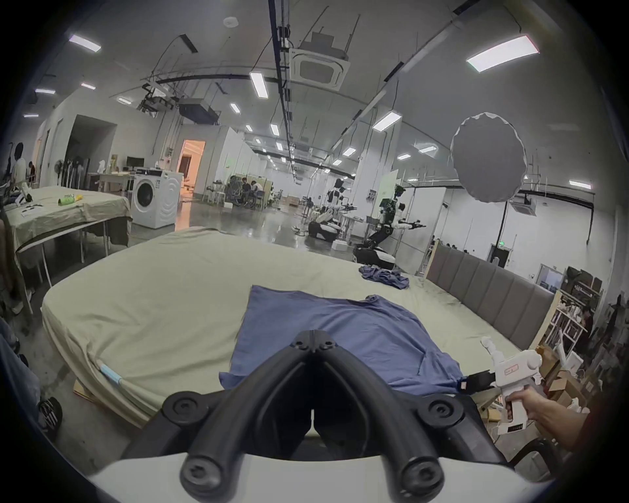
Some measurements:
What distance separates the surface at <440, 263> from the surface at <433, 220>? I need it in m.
Straight line: 1.84 meters.
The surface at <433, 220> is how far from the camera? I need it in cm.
Roughly 276 centimeters.
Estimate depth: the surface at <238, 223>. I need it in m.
The camera is 3.93 meters from the surface at <238, 223>.
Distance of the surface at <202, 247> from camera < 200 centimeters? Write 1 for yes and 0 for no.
1
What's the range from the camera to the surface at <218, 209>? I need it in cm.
Depth: 495 centimeters.
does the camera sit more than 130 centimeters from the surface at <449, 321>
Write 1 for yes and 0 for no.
0
